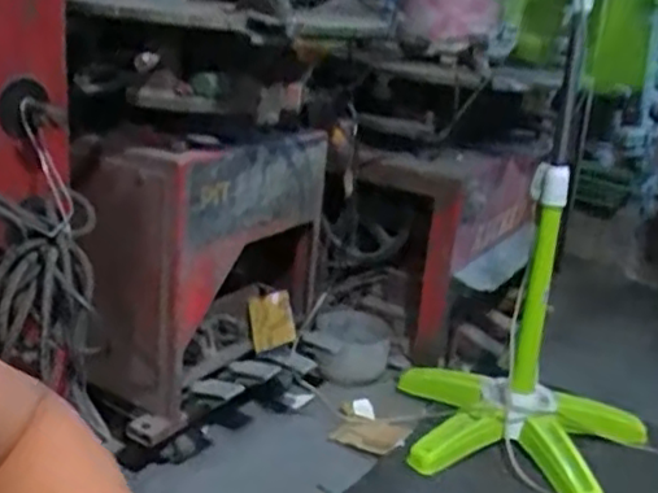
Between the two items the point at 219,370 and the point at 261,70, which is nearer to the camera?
the point at 261,70

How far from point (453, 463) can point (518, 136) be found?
0.95 m

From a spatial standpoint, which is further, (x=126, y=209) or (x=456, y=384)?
(x=456, y=384)

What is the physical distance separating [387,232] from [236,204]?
0.57 meters

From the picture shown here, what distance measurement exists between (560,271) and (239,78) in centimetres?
169.0

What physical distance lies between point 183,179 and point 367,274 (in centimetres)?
81.4

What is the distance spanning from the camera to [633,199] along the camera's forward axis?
2379mm

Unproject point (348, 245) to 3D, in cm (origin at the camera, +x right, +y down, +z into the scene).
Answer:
(4.6, -0.2, 185.5)

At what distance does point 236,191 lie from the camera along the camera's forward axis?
4.026ft

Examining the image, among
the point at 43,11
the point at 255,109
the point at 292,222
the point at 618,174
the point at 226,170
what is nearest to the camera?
the point at 43,11

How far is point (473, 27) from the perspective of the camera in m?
1.56

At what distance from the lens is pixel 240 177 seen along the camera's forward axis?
1215 mm

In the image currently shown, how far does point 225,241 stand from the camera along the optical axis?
1.21m

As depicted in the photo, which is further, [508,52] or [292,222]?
[508,52]

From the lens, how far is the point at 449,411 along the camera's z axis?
1423 millimetres

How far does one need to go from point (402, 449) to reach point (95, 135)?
2.323ft

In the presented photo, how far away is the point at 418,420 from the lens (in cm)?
142.0

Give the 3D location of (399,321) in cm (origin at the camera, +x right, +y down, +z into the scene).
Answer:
(15.5, 16.5, 173.3)

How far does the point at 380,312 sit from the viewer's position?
5.738 feet

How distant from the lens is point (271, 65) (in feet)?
3.59

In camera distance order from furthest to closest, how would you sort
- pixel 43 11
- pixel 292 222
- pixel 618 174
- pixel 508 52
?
pixel 618 174
pixel 508 52
pixel 292 222
pixel 43 11

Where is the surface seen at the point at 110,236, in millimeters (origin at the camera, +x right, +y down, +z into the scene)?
(-319, -14, 1165)

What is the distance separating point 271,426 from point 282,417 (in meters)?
0.03
